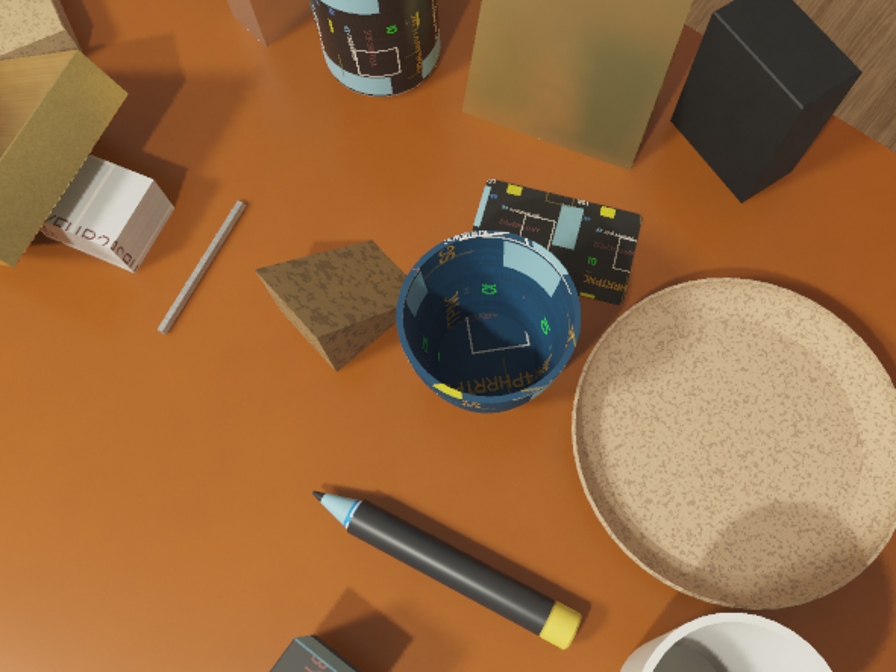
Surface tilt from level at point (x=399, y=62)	90°
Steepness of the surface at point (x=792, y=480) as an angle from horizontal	0°
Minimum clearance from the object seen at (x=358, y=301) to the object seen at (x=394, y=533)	6.1 centimetres
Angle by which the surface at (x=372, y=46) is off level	90°
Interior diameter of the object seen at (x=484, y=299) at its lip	7.2 centimetres
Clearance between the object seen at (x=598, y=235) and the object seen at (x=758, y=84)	4.9 centimetres
